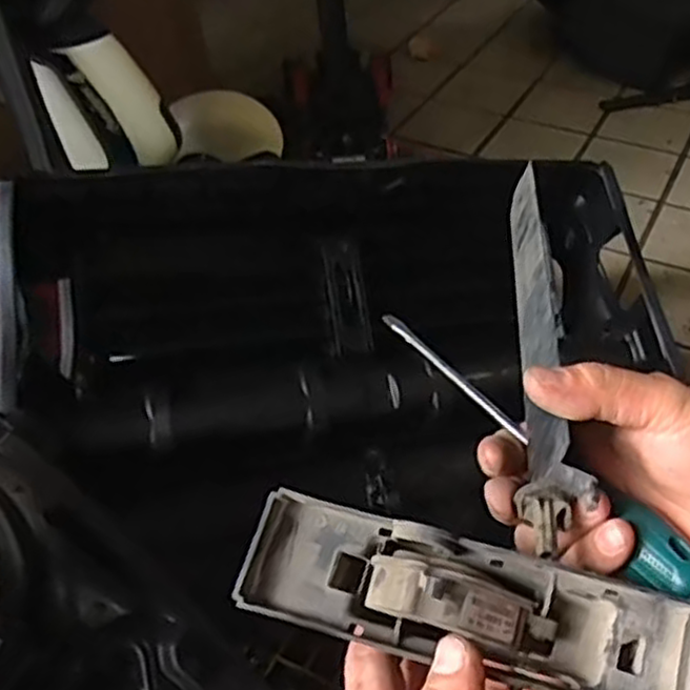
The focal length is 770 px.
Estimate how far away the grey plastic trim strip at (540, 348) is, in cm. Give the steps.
Opposite edges: (533, 162), (540, 557)
Physical span ~ 22.0 cm
Span in the image = sqrt((540 - 533)**2 + (557 - 162)**2) = 395 px
Distance = focal length * physical span / span in the image = 770 * 22.0 / 395 = 42.9 cm
